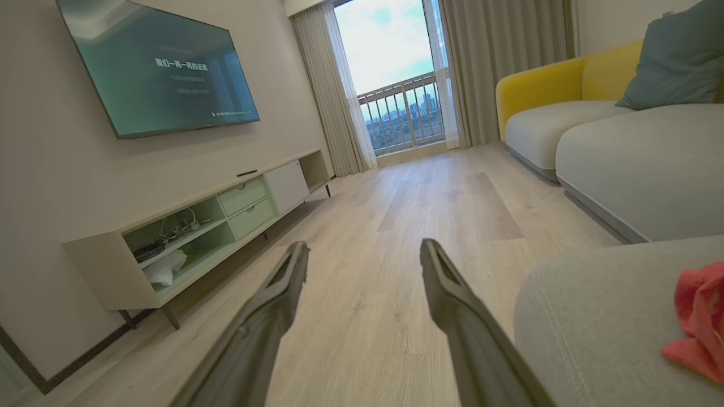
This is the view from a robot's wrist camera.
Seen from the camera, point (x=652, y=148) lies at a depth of 30.2 inches.
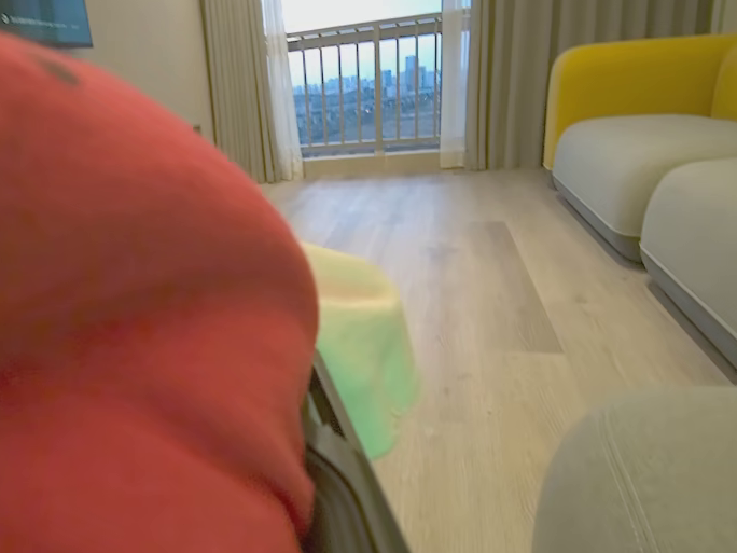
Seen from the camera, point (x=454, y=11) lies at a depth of 133.2 inches.
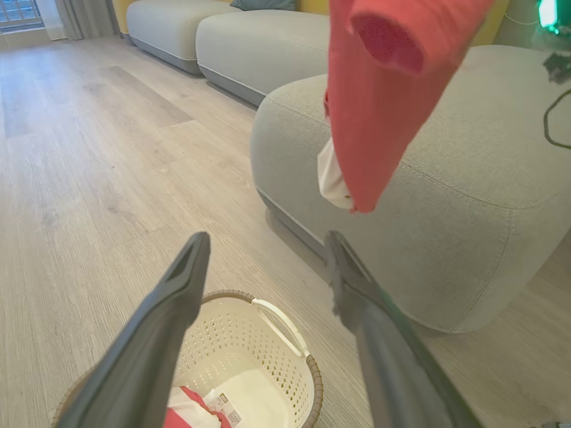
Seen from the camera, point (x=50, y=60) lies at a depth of 80.2 inches.
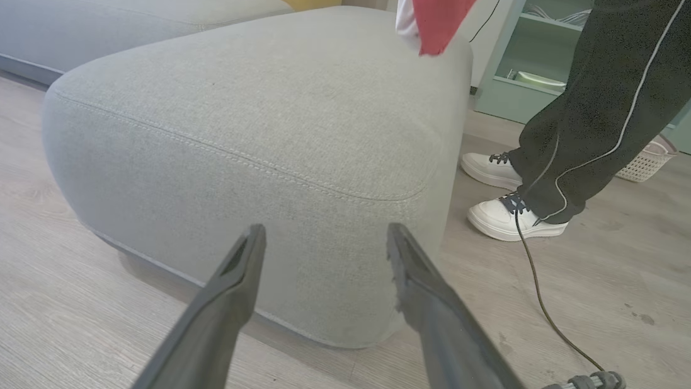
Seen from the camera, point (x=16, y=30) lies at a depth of 35.0 inches.
